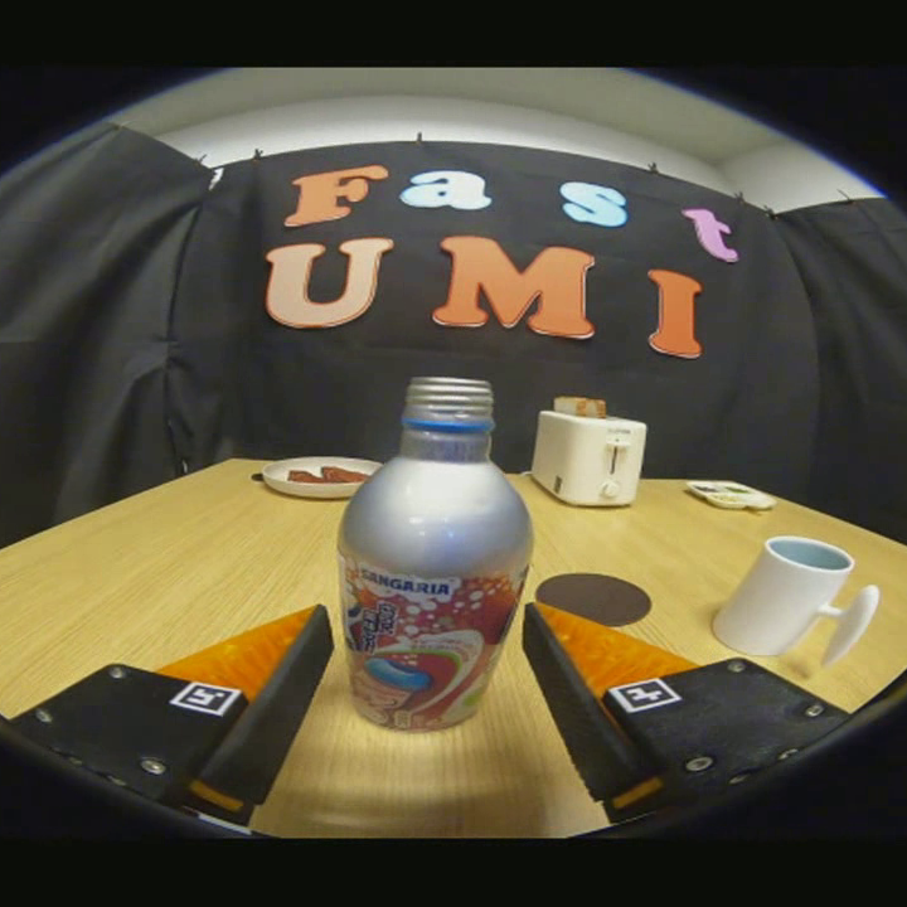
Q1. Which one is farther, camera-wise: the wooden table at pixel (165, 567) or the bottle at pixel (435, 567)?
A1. The wooden table

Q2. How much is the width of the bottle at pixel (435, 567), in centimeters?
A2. 6.2 cm

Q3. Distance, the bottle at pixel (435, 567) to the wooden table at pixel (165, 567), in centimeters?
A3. 27.7 cm

